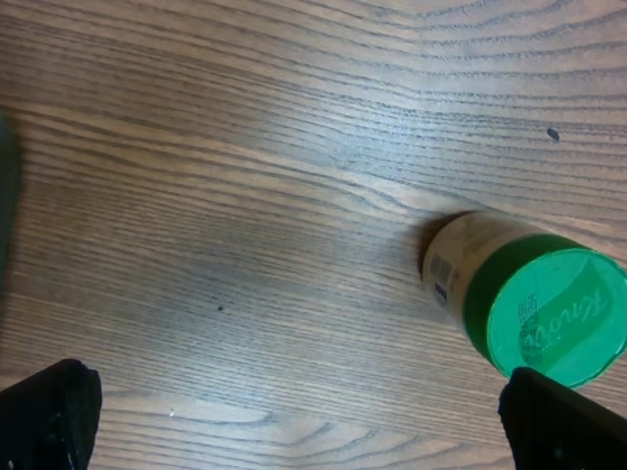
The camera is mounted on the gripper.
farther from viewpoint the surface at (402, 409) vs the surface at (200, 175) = surface at (402, 409)
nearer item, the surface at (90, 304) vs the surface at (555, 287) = surface at (555, 287)
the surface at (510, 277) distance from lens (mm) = 174
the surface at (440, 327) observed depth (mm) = 270
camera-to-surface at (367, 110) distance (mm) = 237
